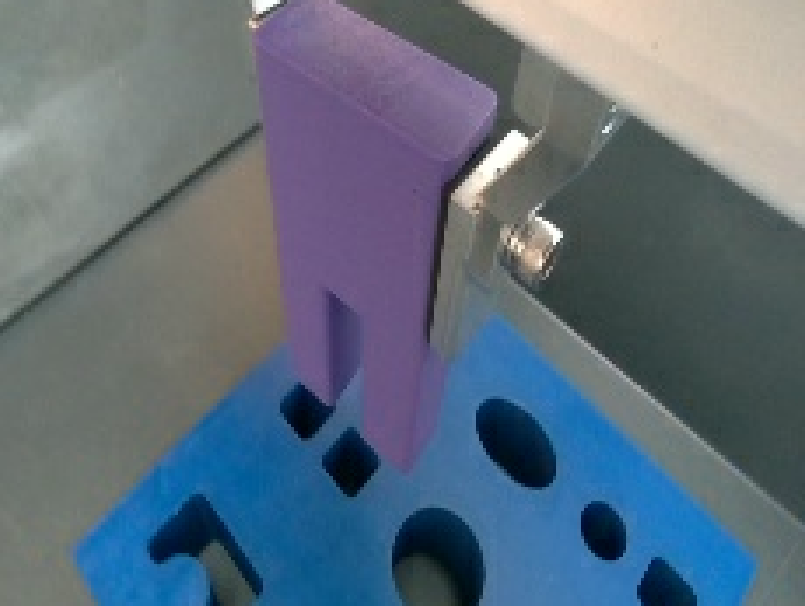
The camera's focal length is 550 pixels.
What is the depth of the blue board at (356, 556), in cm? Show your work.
Actual size ≈ 31.2 cm
Endpoints: (78, 556), (747, 556)
Apparent size = 747 - 78 = 669 px
Distance from the camera = focal length · actual size / apparent size = 550 · 31.2 / 669 = 25.7 cm
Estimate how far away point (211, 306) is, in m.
0.376
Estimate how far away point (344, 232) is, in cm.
13.6
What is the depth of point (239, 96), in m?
0.448
